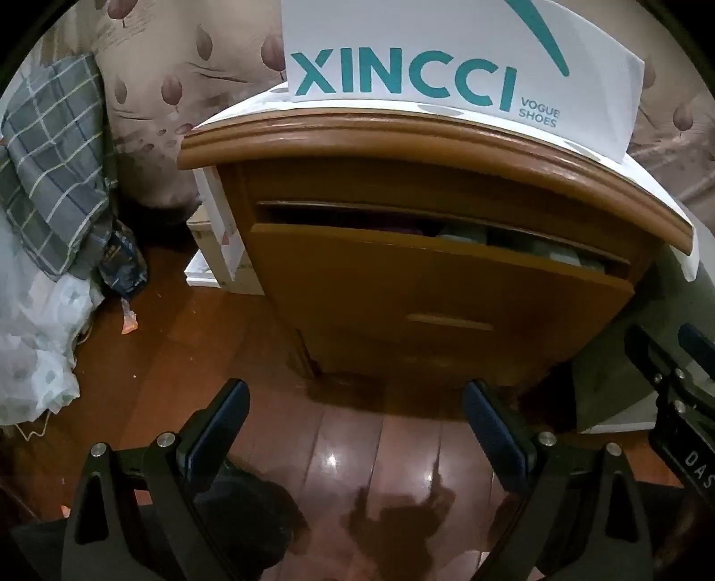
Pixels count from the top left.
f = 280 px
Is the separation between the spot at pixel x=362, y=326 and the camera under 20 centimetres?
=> No
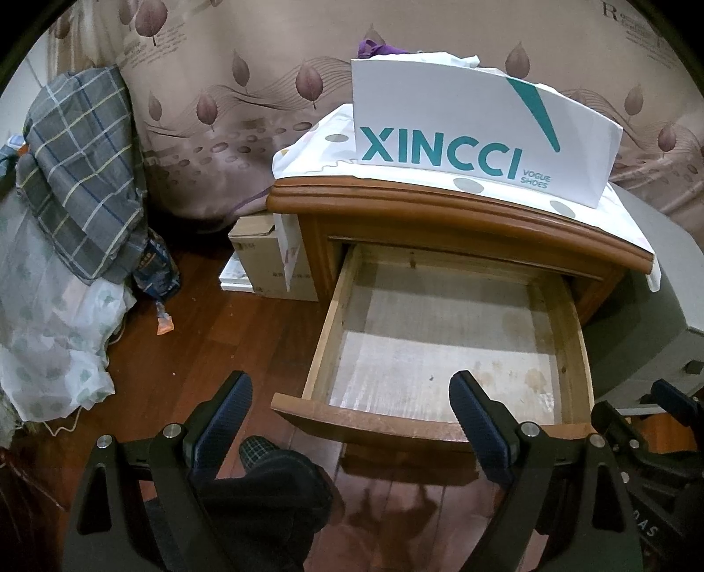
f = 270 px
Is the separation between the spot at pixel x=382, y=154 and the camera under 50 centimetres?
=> Yes
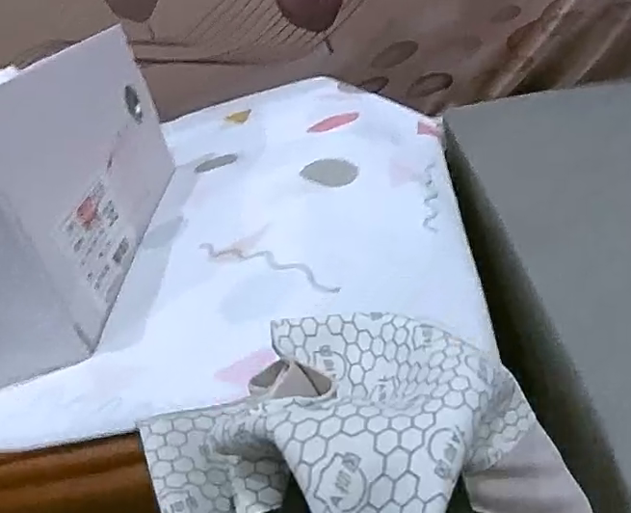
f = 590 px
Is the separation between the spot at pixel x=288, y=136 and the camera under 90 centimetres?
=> Yes
